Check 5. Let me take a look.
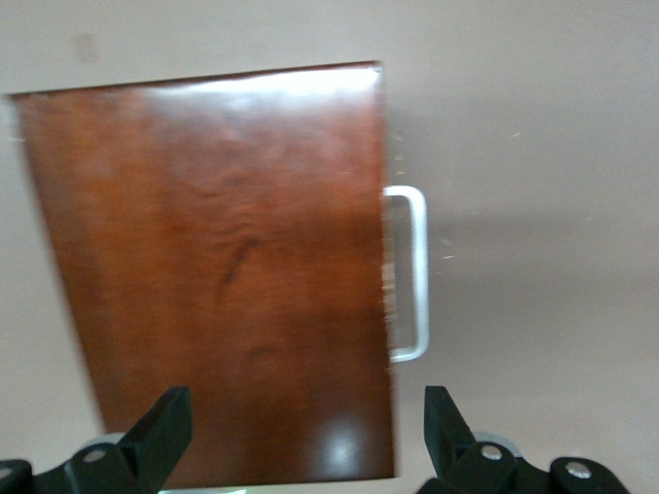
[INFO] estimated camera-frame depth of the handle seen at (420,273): 52 cm
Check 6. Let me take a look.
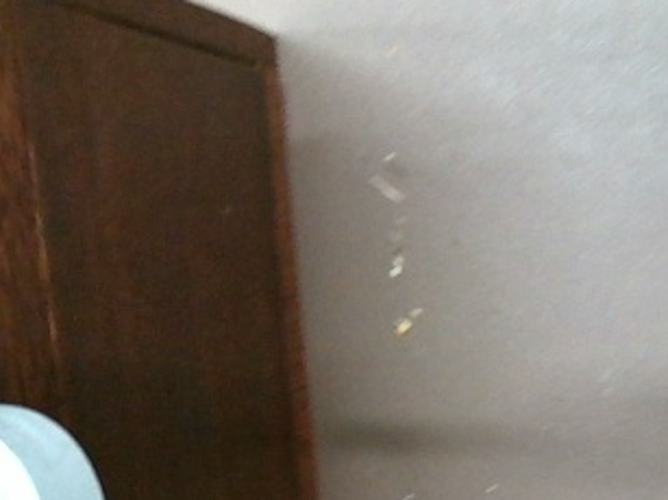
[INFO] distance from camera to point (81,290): 19 cm
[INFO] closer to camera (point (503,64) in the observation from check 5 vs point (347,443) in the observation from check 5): point (347,443) in the observation from check 5
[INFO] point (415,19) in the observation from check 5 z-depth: 44 cm
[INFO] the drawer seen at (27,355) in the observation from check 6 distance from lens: 17 cm
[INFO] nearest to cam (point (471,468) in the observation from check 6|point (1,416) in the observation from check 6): point (1,416) in the observation from check 6
